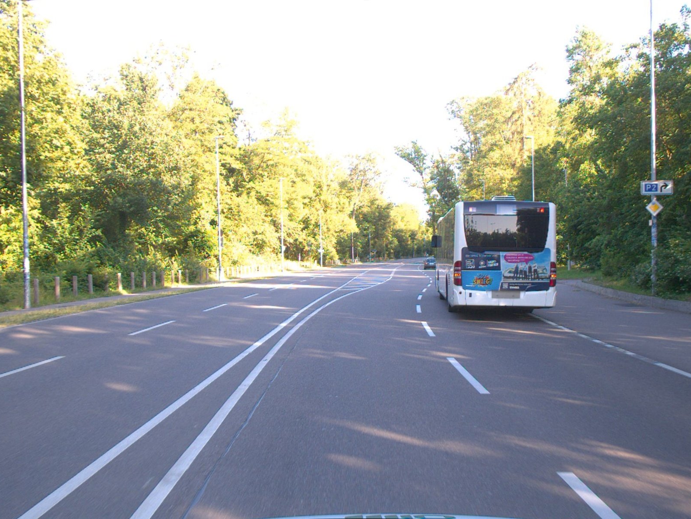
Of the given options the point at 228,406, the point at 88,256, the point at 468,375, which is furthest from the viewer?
the point at 88,256

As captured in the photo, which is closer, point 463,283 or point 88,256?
point 463,283

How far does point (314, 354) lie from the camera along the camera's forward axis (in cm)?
1140

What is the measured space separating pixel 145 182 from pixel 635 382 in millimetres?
32777

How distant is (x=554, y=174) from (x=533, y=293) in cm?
5959

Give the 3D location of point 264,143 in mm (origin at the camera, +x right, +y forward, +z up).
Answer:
(-8936, 77511, 12264)

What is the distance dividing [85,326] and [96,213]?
1057 inches

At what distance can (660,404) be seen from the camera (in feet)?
25.3

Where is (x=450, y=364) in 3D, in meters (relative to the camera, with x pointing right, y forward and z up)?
(1.57, 10.46, -1.50)

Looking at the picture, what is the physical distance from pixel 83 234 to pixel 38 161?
52.9 feet

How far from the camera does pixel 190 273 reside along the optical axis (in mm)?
45506

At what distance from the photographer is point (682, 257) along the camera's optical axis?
2142cm

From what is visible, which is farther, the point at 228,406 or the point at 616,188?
the point at 616,188

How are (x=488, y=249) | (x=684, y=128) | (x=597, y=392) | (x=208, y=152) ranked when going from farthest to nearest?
(x=208, y=152)
(x=684, y=128)
(x=488, y=249)
(x=597, y=392)

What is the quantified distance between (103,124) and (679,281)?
99.1 feet

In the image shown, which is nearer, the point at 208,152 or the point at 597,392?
the point at 597,392

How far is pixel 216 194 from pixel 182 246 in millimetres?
7092

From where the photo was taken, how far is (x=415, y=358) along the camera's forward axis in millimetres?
10907

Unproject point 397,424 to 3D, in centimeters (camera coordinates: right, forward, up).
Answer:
(49, 662, -149)

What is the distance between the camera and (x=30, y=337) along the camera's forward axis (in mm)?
13715

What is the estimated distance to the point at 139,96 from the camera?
126 feet

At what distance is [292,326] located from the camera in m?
15.8

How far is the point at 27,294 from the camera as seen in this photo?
26874 mm
